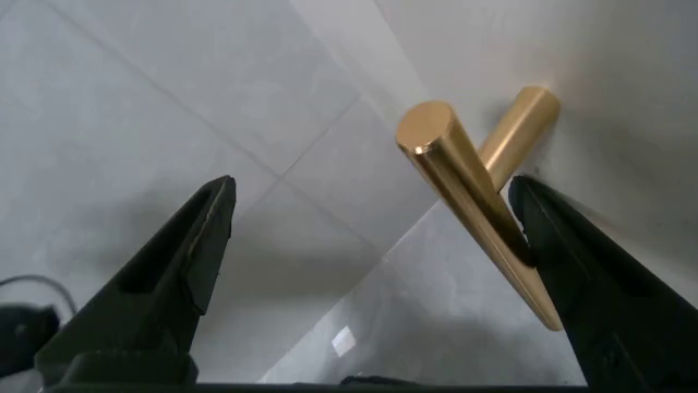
| camera depth of the surface at (x=19, y=19) | 42.4 centimetres |
| foreground pick, the surface at (x=433, y=301) vs the surface at (x=17, y=18) | The surface at (x=17, y=18) |
| which farther the surface at (x=510, y=318) or the surface at (x=40, y=156) | The surface at (x=510, y=318) |
| Distance (the surface at (x=40, y=156), the surface at (x=176, y=141)) | 17.4 centimetres |
| the surface at (x=176, y=141) camera distance | 56.5 centimetres |
| lens-to-surface at (x=57, y=282) distance | 58.1 centimetres |
| the surface at (x=17, y=18) → the surface at (x=433, y=301) length | 83.9 centimetres |
